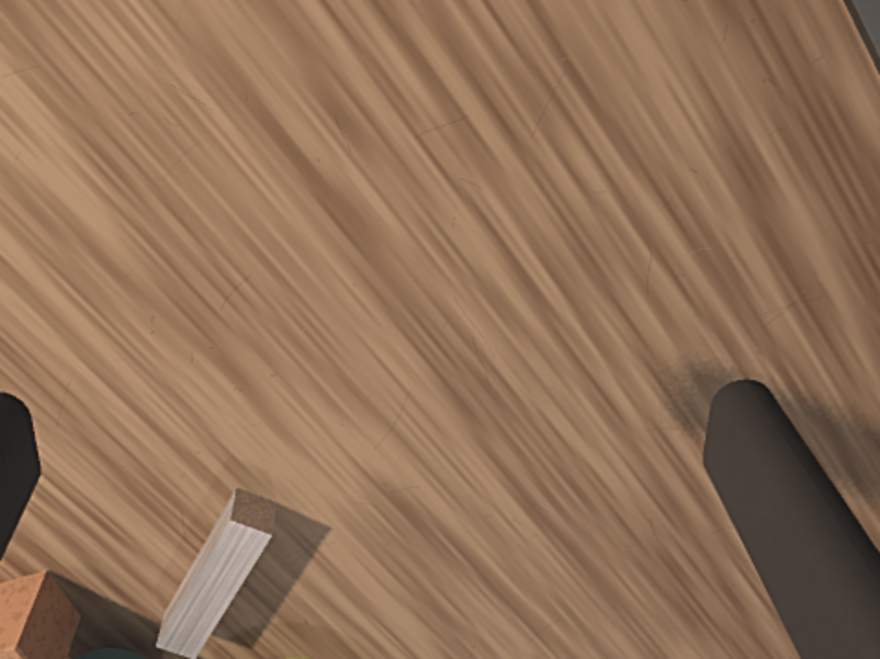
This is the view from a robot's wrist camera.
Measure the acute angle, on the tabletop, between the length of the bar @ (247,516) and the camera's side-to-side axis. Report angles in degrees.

62°

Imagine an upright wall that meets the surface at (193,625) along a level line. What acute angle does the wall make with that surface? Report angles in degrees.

90°

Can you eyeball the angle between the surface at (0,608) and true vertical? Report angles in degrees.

0°

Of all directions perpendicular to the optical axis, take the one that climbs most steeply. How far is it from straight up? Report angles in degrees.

55°

